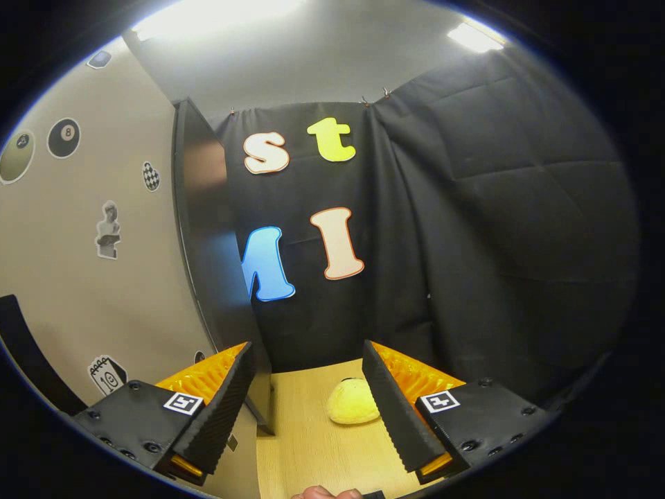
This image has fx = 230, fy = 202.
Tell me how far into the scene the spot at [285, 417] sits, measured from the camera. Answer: 18.0 inches
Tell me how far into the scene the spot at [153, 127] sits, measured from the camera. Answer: 7.7 inches
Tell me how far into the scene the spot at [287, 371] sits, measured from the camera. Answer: 30.2 inches
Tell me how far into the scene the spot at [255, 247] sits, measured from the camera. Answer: 30.8 inches
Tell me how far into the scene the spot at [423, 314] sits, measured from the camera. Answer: 31.2 inches
